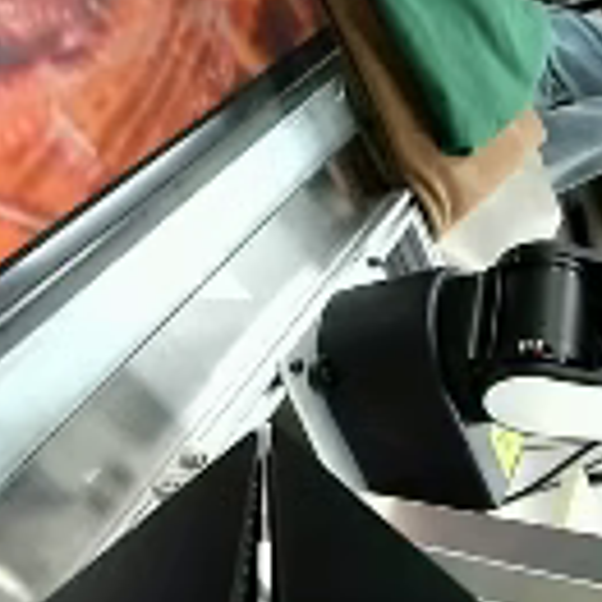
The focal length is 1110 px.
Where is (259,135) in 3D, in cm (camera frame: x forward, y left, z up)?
(64.5, 2.4, 9.7)

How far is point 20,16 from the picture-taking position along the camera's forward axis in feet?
1.605

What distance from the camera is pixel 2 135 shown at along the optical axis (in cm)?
47.0

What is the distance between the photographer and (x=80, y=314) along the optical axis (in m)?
0.483

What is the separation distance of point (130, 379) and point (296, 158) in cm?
21.8

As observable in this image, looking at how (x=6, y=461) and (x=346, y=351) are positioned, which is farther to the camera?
(x=346, y=351)

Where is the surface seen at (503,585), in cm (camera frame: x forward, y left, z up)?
(35.5, -6.4, -9.1)

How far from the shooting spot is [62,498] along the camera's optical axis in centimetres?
45.7

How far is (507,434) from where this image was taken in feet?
2.071

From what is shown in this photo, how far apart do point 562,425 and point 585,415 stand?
0.67 inches

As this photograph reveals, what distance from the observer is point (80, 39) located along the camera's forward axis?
52.4 cm

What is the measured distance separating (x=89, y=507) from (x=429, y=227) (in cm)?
38.9

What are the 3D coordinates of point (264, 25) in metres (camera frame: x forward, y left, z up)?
(0.672, 0.022, 0.168)

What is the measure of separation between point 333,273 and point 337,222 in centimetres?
6.1

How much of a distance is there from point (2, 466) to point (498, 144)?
0.483 metres

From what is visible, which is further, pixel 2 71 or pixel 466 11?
pixel 466 11

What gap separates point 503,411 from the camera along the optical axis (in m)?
0.553

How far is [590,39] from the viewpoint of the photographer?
205.2 cm

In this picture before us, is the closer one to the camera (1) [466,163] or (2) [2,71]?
(2) [2,71]

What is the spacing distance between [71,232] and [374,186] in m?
0.304

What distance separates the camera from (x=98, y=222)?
52.7 cm
